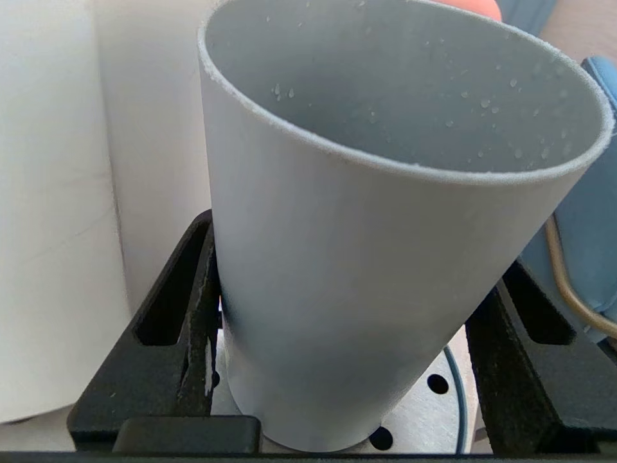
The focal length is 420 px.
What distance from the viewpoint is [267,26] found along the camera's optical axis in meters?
0.089

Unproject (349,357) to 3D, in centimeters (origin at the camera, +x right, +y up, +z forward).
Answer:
(0.8, -2.5, 8.3)

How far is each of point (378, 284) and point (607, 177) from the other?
24.66 inches

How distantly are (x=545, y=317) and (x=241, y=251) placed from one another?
66 mm

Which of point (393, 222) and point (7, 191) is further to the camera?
point (7, 191)

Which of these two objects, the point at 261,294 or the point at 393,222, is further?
the point at 261,294

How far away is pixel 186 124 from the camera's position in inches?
5.08

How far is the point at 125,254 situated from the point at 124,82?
0.057m

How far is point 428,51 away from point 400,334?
67 millimetres

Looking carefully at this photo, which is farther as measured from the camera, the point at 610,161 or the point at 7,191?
the point at 610,161

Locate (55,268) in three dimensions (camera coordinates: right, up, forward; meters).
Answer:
(-0.070, -0.010, 0.114)

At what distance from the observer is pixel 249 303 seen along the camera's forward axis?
84 mm

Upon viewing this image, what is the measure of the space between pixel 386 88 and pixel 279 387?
80 millimetres

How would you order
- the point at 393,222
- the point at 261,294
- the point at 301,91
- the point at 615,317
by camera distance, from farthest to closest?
the point at 615,317
the point at 301,91
the point at 261,294
the point at 393,222

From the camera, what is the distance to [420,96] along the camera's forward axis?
0.354 ft

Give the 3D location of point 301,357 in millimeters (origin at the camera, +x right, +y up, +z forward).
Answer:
(-2, -26, 86)

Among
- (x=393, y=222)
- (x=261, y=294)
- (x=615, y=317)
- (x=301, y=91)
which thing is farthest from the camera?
(x=615, y=317)

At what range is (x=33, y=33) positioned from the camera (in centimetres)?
7.8

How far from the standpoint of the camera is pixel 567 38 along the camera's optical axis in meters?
0.880

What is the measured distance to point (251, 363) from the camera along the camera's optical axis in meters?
0.101

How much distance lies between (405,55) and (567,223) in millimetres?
671

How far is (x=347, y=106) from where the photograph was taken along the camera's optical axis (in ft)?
0.371

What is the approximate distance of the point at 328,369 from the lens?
0.087 m
